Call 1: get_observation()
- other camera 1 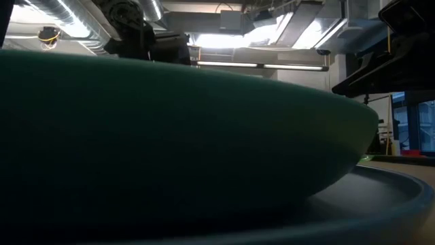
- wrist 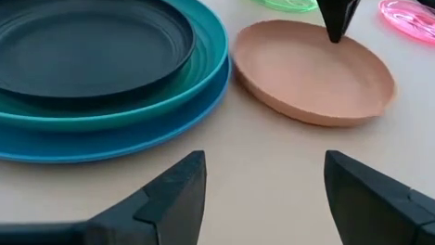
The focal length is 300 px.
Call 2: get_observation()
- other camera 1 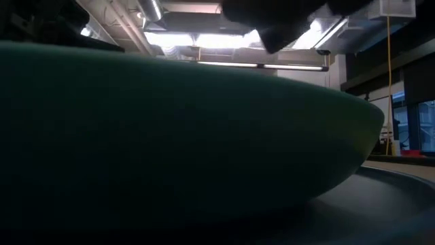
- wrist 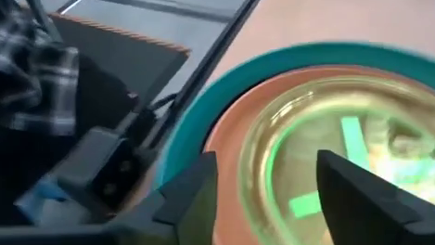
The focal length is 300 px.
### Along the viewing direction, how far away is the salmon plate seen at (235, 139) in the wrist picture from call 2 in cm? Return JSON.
{"result_cm": 19.6}

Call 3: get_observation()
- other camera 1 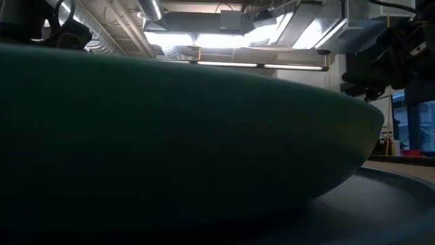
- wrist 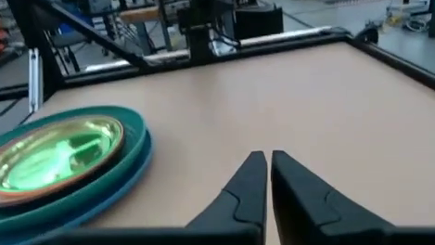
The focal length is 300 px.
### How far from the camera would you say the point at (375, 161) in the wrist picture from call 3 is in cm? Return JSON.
{"result_cm": 34.5}

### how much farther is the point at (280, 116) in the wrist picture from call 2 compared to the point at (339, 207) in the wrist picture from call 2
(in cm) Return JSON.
{"result_cm": 11.7}

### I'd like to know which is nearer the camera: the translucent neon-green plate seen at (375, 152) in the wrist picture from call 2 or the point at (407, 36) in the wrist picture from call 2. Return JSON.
{"result": "translucent neon-green plate seen at (375, 152) in the wrist picture from call 2"}

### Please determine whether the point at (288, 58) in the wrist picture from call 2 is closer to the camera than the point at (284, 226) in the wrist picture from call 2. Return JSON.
{"result": false}

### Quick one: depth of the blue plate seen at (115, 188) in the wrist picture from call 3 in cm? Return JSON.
{"result_cm": 34.2}

